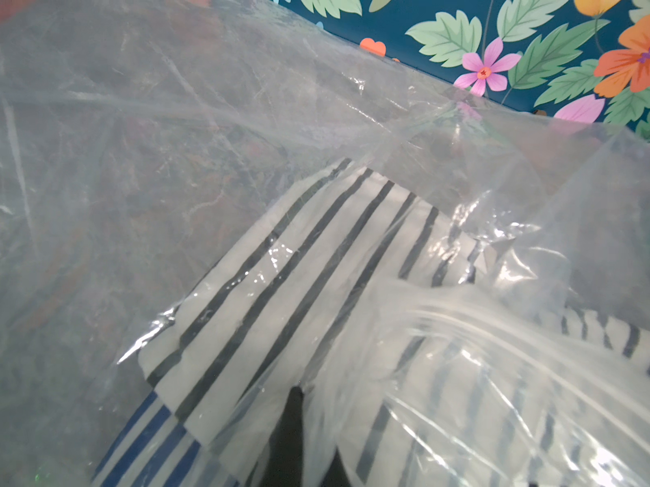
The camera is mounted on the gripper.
[INFO] nearer the camera, the spot at (384, 153) or the spot at (1, 348): The spot at (1, 348).
[INFO] front-most of the spot at (609, 28), the spot at (74, 228): The spot at (74, 228).
[INFO] the spot at (49, 362) camera distance: 14 cm.
[INFO] est. distance the spot at (240, 215) to the spot at (228, 211): 1 cm.
[INFO] the spot at (240, 215) distance from lens: 19 cm.
